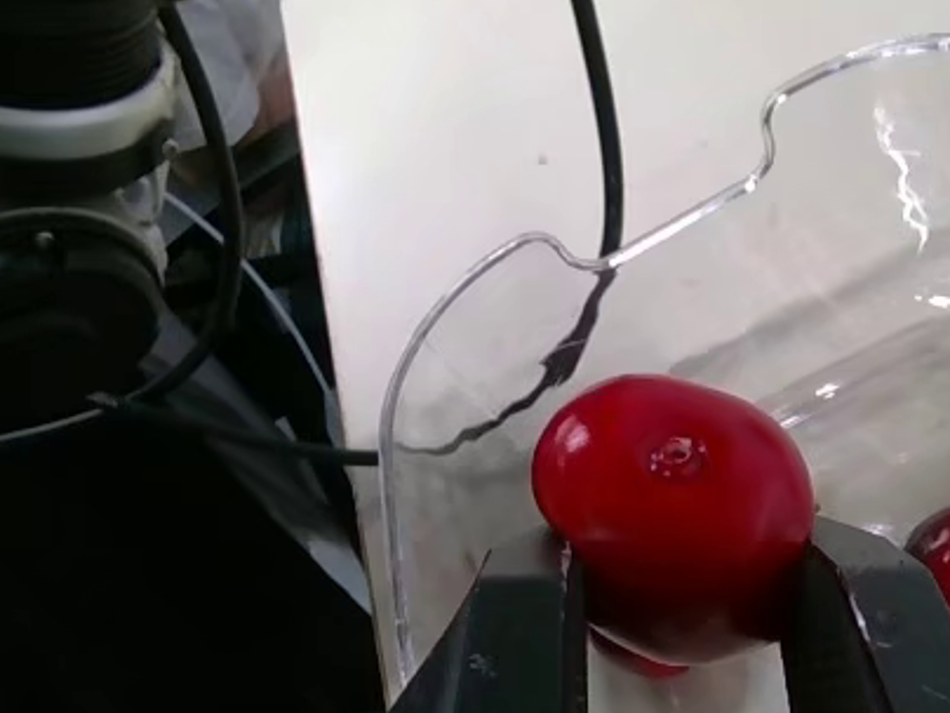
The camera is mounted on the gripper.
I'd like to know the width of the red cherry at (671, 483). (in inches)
1.1 in
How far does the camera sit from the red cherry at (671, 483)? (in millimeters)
85 mm
